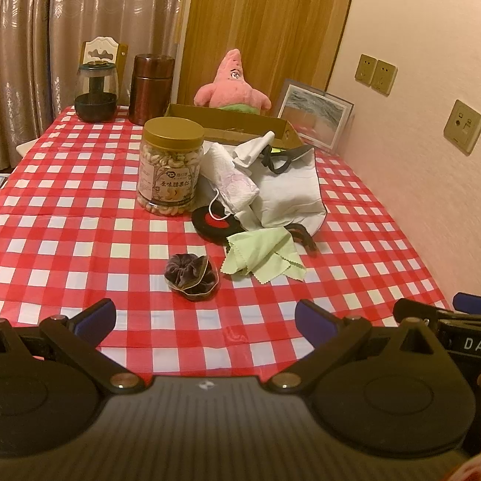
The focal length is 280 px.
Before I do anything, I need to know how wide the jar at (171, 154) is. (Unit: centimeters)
Around 9.1 cm, I'd say.
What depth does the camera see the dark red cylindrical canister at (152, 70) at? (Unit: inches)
The dark red cylindrical canister at (152, 70) sits about 23.5 in away.
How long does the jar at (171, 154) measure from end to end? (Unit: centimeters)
About 15.7 cm, I think.
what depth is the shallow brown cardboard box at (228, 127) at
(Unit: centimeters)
72.2 cm or so.
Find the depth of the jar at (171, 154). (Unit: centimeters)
Depth: 37.9 cm.
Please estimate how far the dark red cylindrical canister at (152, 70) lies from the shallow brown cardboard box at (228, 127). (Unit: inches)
Around 10.2 in, point to point.
